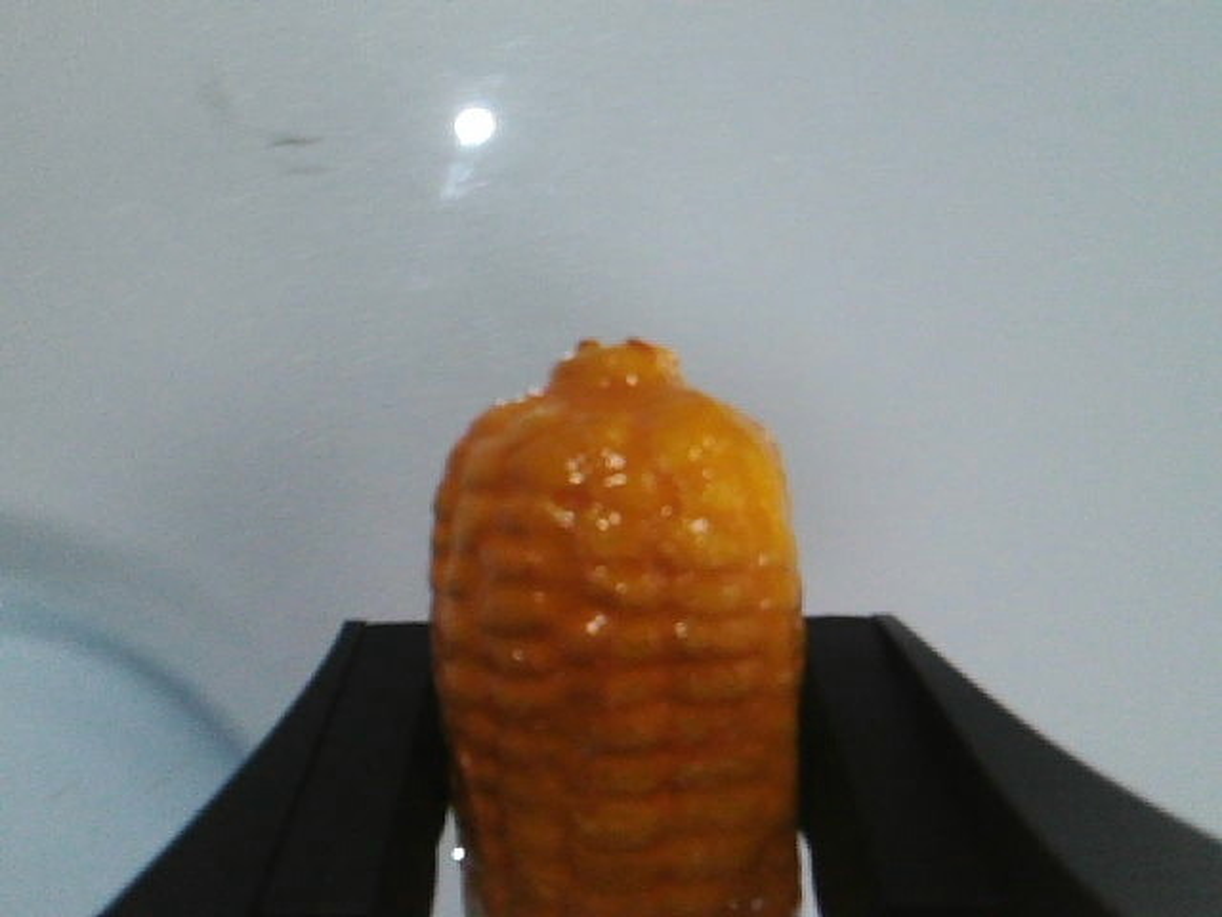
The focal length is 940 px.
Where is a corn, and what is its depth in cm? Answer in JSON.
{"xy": [617, 602], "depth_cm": 8.9}
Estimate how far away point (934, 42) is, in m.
0.240
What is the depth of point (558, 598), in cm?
9.0
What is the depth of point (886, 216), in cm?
23.0
